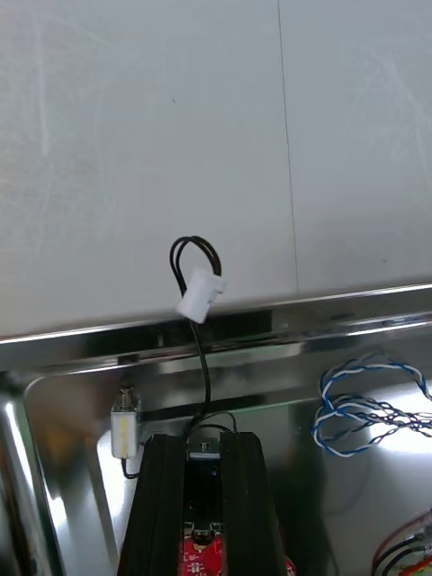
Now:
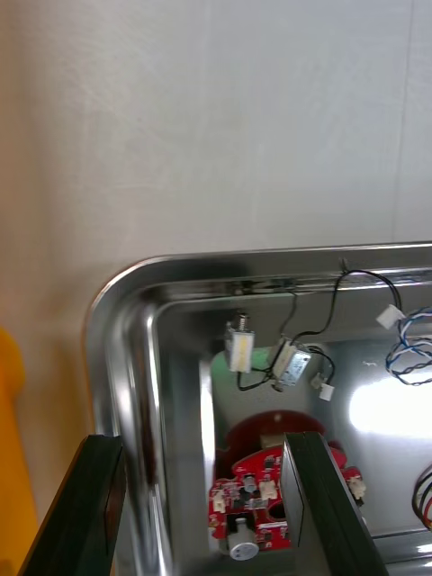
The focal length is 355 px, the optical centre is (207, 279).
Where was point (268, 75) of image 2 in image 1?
[119, 117]
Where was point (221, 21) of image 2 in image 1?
[57, 63]
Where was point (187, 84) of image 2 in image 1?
[27, 135]
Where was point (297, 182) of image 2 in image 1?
[171, 233]
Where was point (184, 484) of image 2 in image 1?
out of view
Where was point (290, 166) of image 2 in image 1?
[159, 216]
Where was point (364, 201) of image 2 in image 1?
[254, 248]
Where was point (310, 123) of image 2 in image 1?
[176, 166]
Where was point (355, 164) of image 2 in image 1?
[237, 207]
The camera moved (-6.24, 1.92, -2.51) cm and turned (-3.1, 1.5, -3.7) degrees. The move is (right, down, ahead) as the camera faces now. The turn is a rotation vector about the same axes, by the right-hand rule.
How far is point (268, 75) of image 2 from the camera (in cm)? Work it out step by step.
Same point in image 1: (119, 117)
Lens distortion: small
With the camera's turn undone = (119, 117) rotated by (3.1, -1.5, 3.7) degrees = (118, 86)
Disparity in x = 118 - 268 = -150 px
Pixels from centre = 118 - 207 = -89 px
Depth = (focal length * move right - pixels from centre * move ahead) / disparity = (355 * (-6.24) - (-89) * (-2.51)) / (-150) = (-2215.2 - 223.39) / (-150) = -2438.59 / (-150) = 16.3 cm
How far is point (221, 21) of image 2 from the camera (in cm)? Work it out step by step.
Same point in image 1: (57, 63)
Lens distortion: small
With the camera's turn undone = (57, 63) rotated by (3.1, -1.5, 3.7) degrees = (56, 23)
Disparity in x = 56 - 221 = -165 px
Pixels from centre = 56 - 207 = -151 px
Depth = (focal length * move right - pixels from centre * move ahead) / disparity = (355 * (-6.24) - (-151) * (-2.51)) / (-165) = (-2215.2 - 379.01) / (-165) = -2594.21 / (-165) = 15.7 cm
